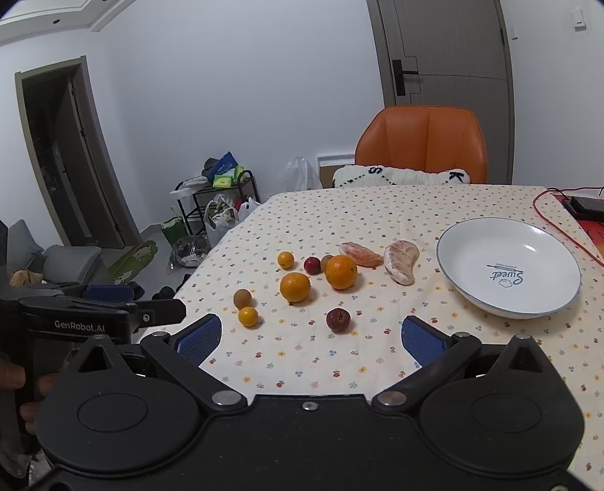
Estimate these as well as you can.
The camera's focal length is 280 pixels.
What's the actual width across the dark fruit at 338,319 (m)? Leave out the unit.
0.026
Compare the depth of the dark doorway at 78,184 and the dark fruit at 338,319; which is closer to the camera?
dark fruit
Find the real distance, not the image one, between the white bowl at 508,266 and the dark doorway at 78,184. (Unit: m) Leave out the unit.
3.461
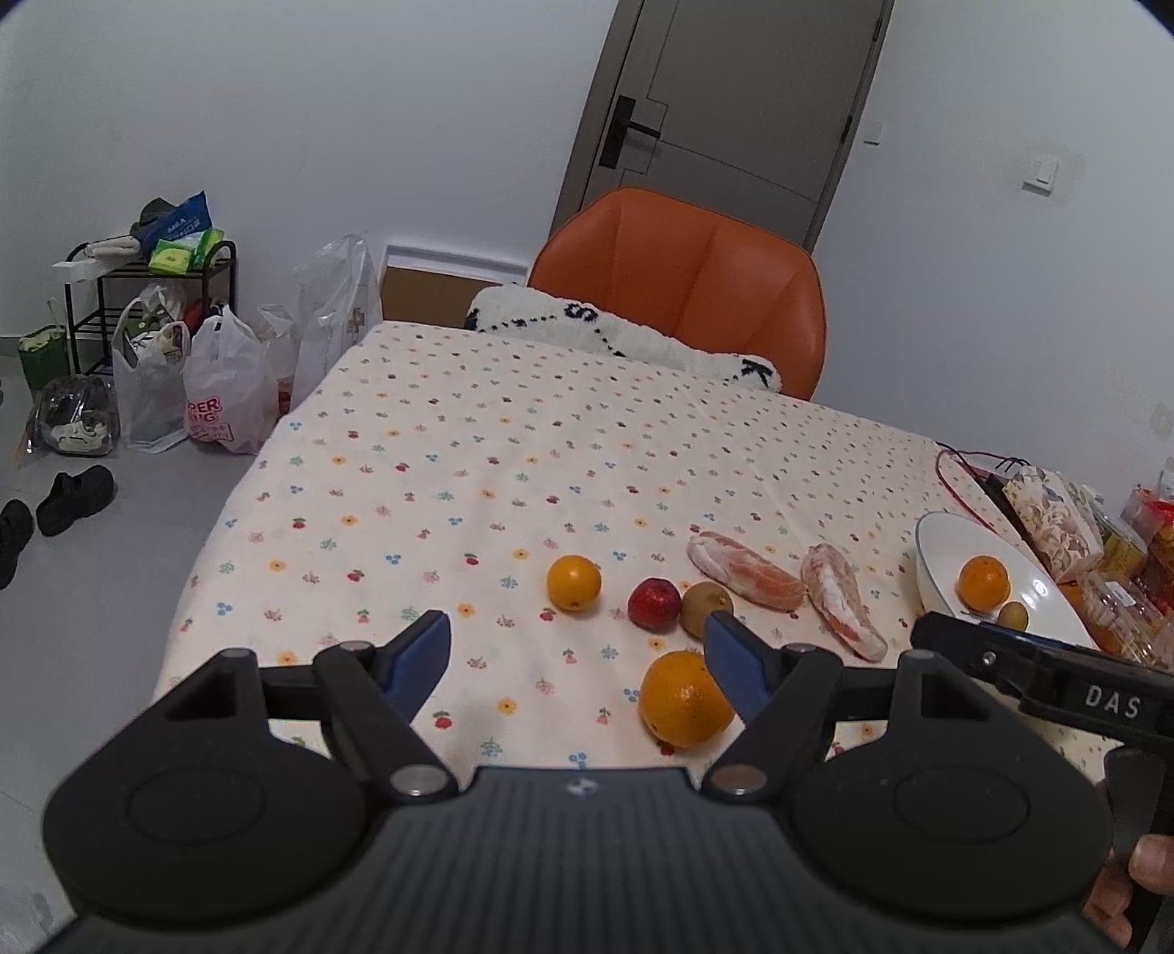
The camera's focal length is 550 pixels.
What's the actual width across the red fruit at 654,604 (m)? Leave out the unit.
0.025
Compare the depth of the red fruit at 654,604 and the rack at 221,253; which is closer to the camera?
red fruit
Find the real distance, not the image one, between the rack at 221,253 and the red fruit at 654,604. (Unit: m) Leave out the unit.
1.749
